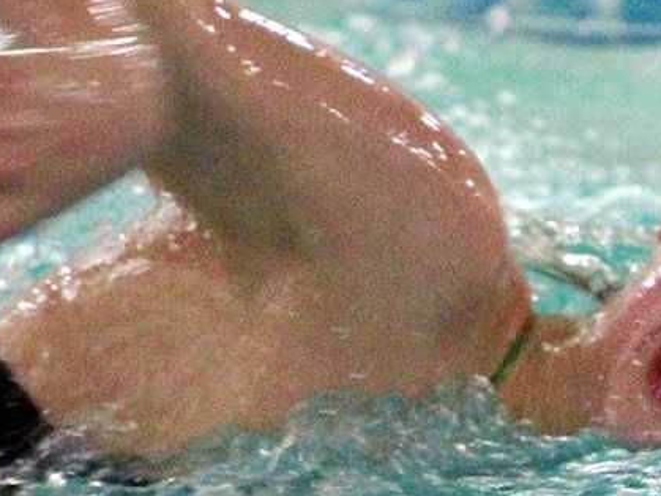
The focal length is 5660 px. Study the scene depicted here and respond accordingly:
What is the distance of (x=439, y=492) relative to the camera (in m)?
5.14

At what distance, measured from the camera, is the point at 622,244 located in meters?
6.70

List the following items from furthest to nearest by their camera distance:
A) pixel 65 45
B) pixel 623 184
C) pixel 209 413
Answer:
pixel 623 184 > pixel 209 413 > pixel 65 45

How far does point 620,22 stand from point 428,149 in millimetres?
5091

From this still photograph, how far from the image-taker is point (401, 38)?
953 cm

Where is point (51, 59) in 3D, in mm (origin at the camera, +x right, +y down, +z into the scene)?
(-193, -130, 3910)

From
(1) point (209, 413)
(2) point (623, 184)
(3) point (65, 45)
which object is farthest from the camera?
(2) point (623, 184)

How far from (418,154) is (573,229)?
75.2 inches

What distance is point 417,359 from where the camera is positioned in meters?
4.98

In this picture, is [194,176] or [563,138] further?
[563,138]

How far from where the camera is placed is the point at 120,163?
13.1ft

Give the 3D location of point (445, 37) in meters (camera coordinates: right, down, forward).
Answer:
(0.20, -0.36, 9.59)

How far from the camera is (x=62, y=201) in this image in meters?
3.86

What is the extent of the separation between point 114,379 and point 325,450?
20 cm

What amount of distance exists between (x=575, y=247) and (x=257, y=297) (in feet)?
5.61

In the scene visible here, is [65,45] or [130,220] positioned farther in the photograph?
[130,220]

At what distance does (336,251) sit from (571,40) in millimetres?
4891

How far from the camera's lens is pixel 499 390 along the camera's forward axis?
16.8 ft

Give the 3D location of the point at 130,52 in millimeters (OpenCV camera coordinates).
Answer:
(-142, -138, 4021)

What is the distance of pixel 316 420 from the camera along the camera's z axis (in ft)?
16.3

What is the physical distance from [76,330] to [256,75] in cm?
46

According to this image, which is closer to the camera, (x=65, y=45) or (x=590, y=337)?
(x=65, y=45)

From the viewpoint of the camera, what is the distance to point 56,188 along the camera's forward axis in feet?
12.6
